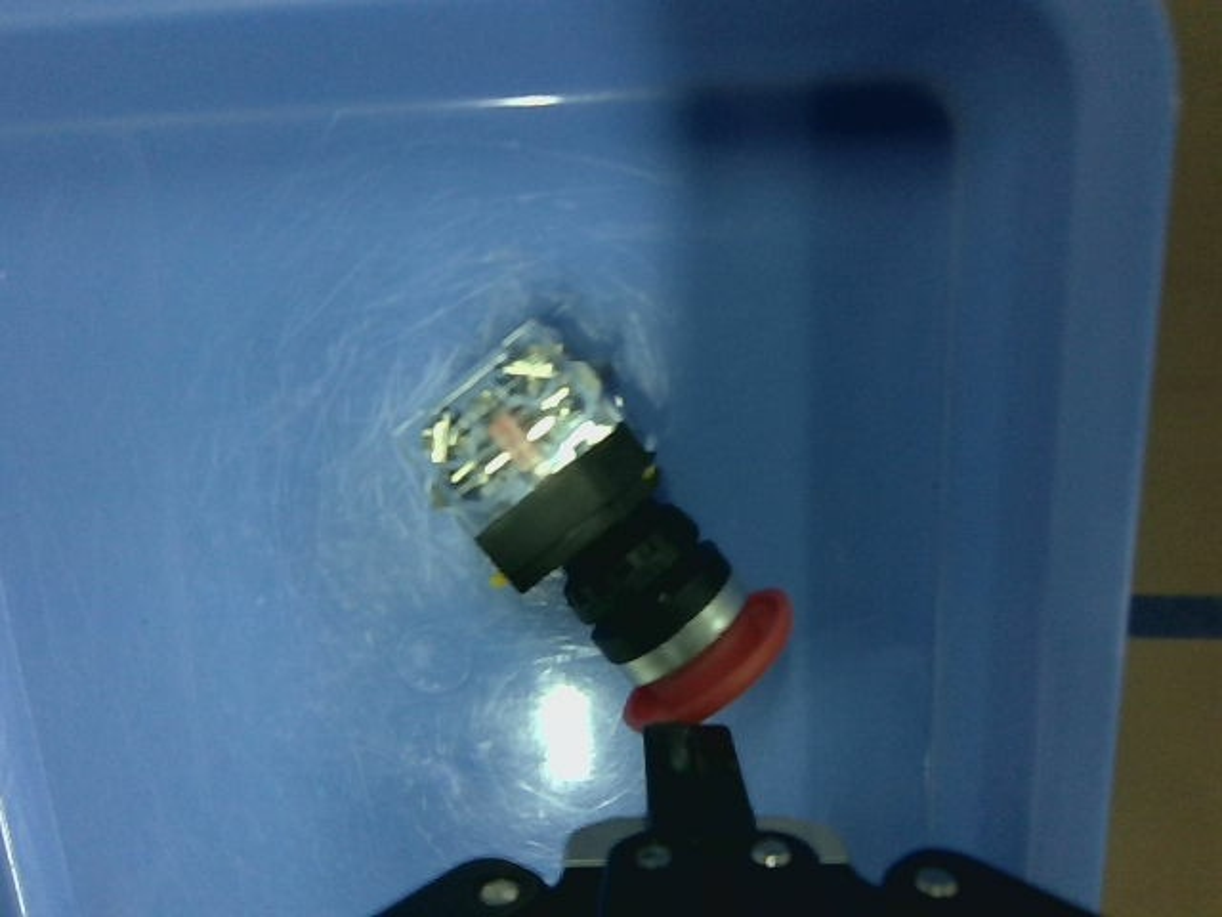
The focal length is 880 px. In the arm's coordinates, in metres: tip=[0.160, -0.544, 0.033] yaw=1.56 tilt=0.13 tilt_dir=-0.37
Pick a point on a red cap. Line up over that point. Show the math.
Red cap: at (724, 660)
Spot straight below the gripper: (678, 678)
Offset right in the image ≈ 0.008 m
Offset up in the image ≈ 0.018 m
Image right, in the arm's axes = (cos(yaw), sin(yaw)) = (cos(1.56), sin(1.56)) = (0.011, 1.000)
Image up, in the arm's axes = (-sin(yaw), cos(yaw)) = (-1.000, 0.011)
Move = offset right × image right + offset up × image up = 0.008 × (0.011, 1.000) + 0.018 × (-1.000, 0.011) = (-0.018, 0.008) m
New position = tip + move = (0.160, -0.544) + (-0.018, 0.008) = (0.142, -0.536) m
Distance to move = √((-0.018)² + 0.008²) = 0.01970 m
Lined up to begin with (within 0.02 m)? 0.01970 < 0.02, so yes
